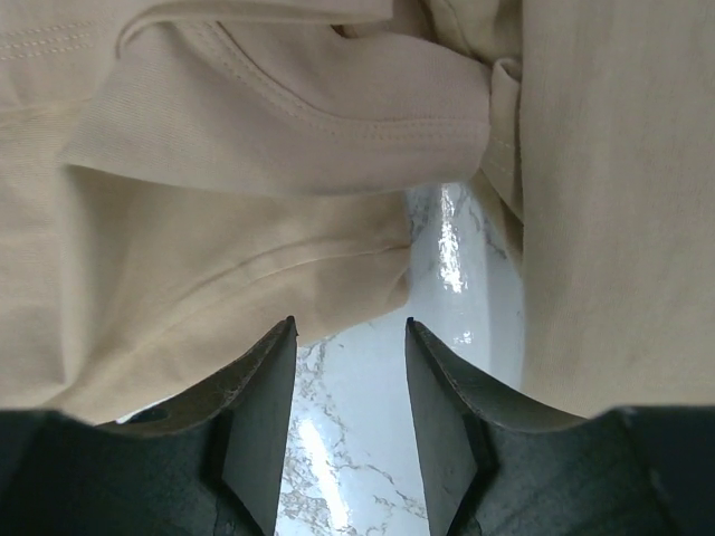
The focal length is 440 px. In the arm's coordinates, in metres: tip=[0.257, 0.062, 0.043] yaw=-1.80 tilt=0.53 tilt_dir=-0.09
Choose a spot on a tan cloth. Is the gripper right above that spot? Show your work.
Tan cloth: pixel (158, 246)
Where the gripper would land: (355, 296)
Gap right in the image ≈ -0.078 m
Gap up in the image ≈ 0.021 m
Image right, in the arm's axes = (cos(yaw), sin(yaw)) = (cos(-1.80), sin(-1.80)) = (-0.227, -0.974)
Image up, in the arm's axes = (-sin(yaw), cos(yaw)) = (0.974, -0.227)
Move = gap right × image right + gap up × image up = -0.078 × (-0.227, -0.974) + 0.021 × (0.974, -0.227) = (0.038, 0.071) m
Goal = tip + move = (0.257, 0.062) + (0.038, 0.071) = (0.295, 0.133) m
Length of the move = √(0.038² + 0.071²) = 0.081 m
Lined up (within 0.02 m)? 0.081 ≥ 0.02, so no
